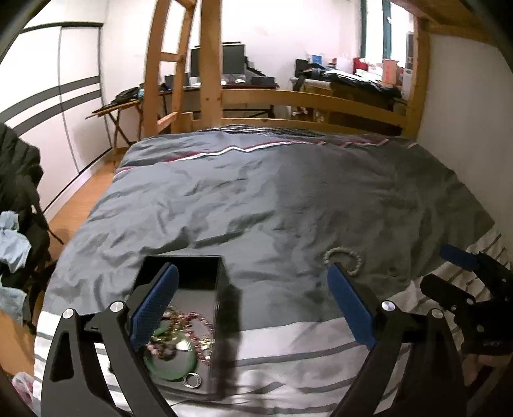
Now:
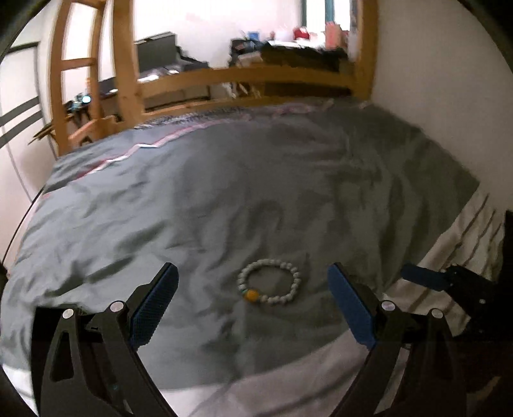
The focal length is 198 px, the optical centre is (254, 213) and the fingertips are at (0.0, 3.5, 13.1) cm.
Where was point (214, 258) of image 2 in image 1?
[307, 241]
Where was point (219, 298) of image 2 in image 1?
[312, 266]
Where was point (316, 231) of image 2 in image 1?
[371, 236]
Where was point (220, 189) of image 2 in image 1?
[309, 196]
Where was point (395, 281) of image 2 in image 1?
[418, 277]
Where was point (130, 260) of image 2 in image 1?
[240, 235]
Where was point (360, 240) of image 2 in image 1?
[399, 246]
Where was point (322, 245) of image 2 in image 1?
[375, 245]
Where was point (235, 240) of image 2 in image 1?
[320, 232]
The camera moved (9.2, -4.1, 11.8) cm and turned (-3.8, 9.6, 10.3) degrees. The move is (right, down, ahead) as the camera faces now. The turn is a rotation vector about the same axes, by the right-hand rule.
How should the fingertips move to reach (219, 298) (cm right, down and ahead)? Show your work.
Match in image 1: (312, 266)
Lens distortion: too large to triangulate
Depth by eye ≈ 20.0 cm
Right of the camera ≈ -3.8 cm
Down from the camera ≈ 9.2 cm
From the fingertips = (right, down, depth) − fingertips = (-3.8, 9.2, 20.0) − (0.0, 3.5, 13.1) = (-3.8, 5.7, 6.9) cm
If I closed now, would that point be between the fingertips? no
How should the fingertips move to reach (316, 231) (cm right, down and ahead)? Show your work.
Match in image 1: (371, 236)
Lens distortion: large, but it mostly cancels out here
With the camera's turn undone = (371, 236) rotated by (3.8, -9.6, -10.3) degrees = (331, 205)
Shift in y = 205 − 231 = -26 px
Pixels from centre = 205 − 213 = -8 px
Depth = (focal length × move down − pixels from centre × move ahead) ÷ shift = (198 × (-4.1) − (-8) × 11.8) ÷ (-26) = (-811.8 − (-94.4)) ÷ (-26) = -717.4 ÷ (-26) = 27.6 cm
Right of the camera ≈ 8.9 cm
Down from the camera ≈ 2.6 cm
From the fingertips = (right, down, depth) − fingertips = (8.9, 2.6, 27.6) − (0.0, 3.5, 13.1) = (8.9, -0.9, 14.5) cm
If I closed now, would that point be between the fingertips? no
